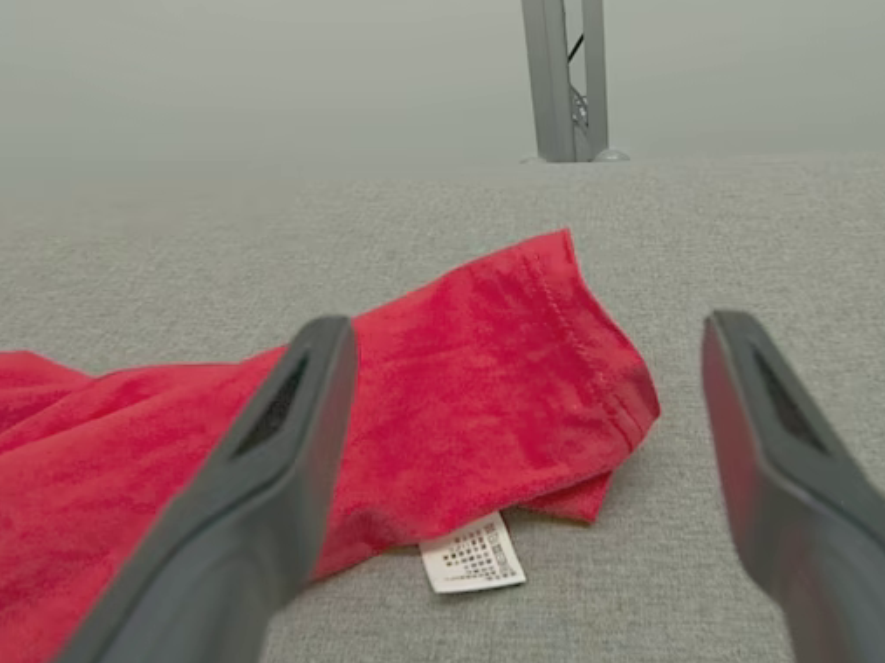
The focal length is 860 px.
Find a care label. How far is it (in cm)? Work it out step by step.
Pixel: (468, 557)
Edge pixels: (428, 578), (511, 546)
Size in the image = sqrt((511 - 428)^2 + (578 - 546)^2) = 89 px
True size: about 2.4 cm
Distance = focal length * true size / size in the image = 860 * 2.4 / 89 = 23.2 cm
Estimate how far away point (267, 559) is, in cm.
8.2
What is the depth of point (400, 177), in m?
0.48
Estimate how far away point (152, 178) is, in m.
0.85
